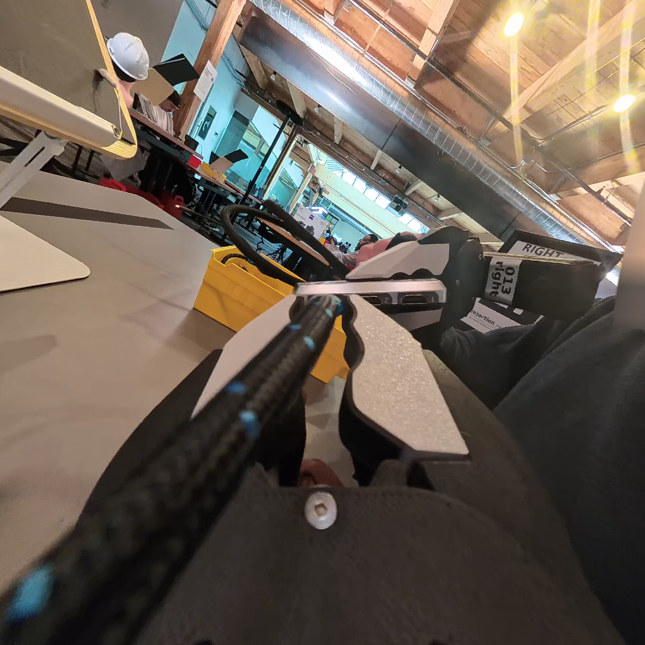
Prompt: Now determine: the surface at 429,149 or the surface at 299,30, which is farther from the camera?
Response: surface at 429,149

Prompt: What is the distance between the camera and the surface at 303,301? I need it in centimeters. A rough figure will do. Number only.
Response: 12

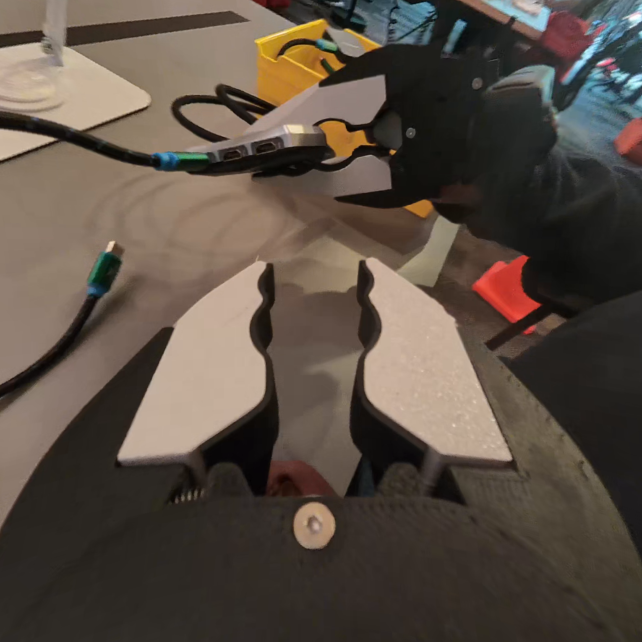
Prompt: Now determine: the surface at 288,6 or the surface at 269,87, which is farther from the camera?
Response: surface at 288,6

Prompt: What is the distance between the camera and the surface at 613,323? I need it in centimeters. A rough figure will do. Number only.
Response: 24

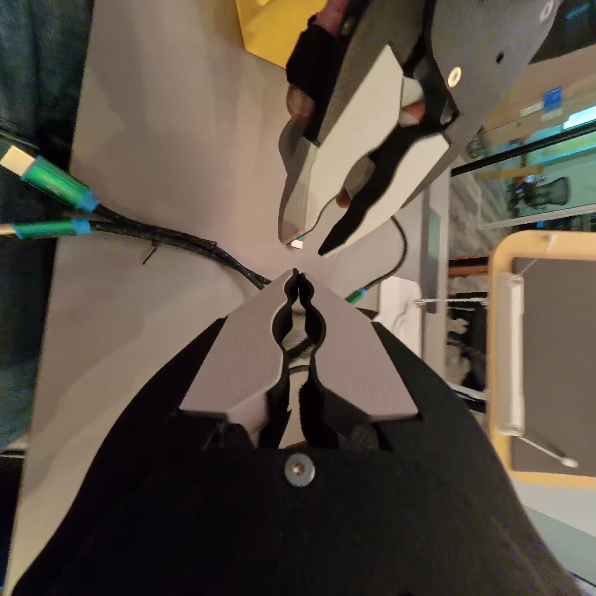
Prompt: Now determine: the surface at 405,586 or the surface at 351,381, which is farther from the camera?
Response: surface at 351,381

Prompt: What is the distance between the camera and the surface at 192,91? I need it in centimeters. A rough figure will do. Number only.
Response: 22

